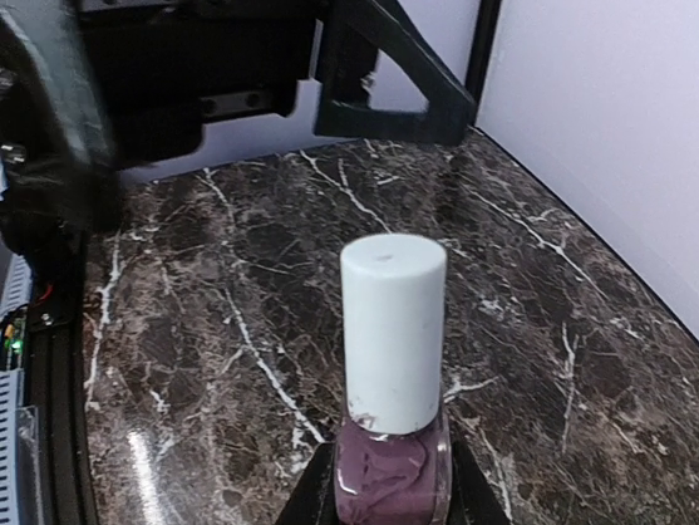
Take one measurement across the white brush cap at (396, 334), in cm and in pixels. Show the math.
Real size ≈ 1.5 cm
Edges: (344, 334), (442, 334)
Apparent size = 442 − 344 = 98 px
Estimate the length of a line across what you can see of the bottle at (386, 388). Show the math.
Real size ≈ 1.6 cm
Edges: (345, 388), (441, 388)
Apparent size = 441 − 345 = 96 px
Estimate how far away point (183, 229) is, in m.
0.534
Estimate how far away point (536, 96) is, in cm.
70.4
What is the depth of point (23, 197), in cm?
8.5
